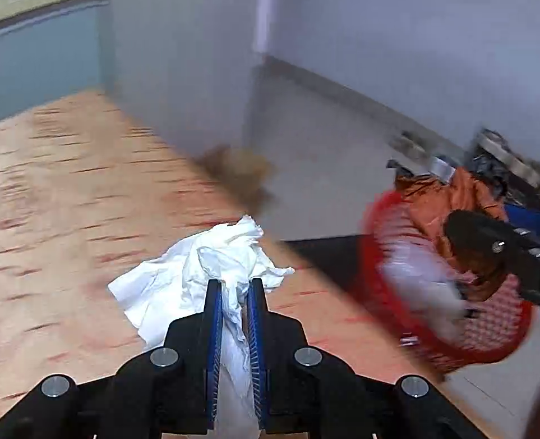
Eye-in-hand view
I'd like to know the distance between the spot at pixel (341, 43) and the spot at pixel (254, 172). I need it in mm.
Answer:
Approximately 1292 millimeters.
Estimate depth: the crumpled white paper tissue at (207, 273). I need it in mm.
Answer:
Approximately 127 millimeters.
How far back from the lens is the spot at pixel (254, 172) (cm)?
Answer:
Approximately 100.6 centimeters.
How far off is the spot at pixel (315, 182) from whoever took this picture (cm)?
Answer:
Approximately 140.6 centimeters.
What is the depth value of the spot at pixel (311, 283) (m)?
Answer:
Approximately 0.246 meters.
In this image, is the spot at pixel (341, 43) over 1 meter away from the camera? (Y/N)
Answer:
Y.
